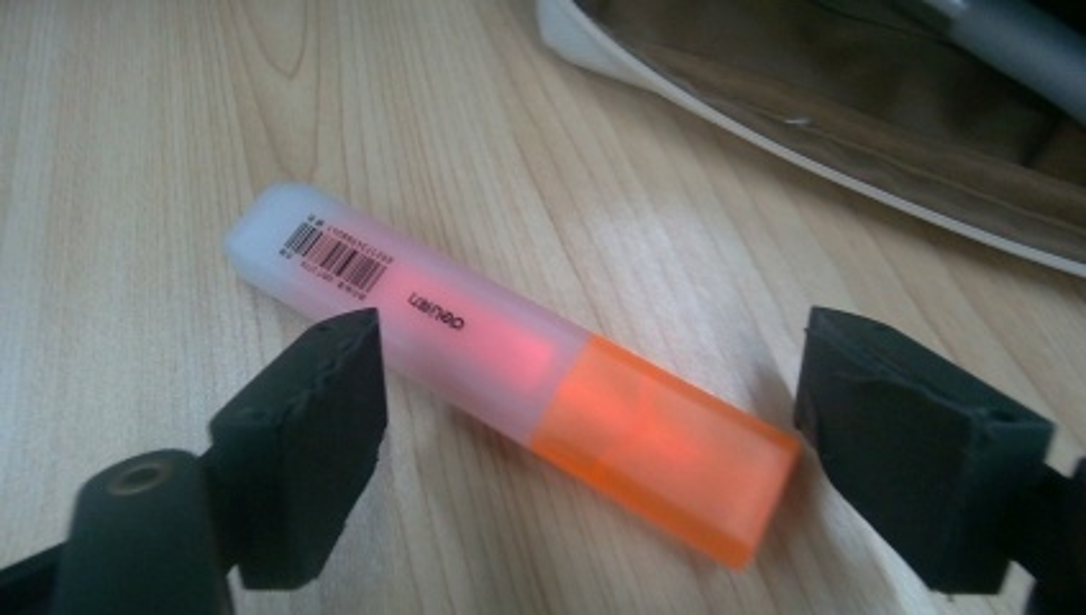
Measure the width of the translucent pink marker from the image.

about 2.3 cm

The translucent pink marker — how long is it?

about 11.8 cm

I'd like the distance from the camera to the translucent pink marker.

about 9.3 cm

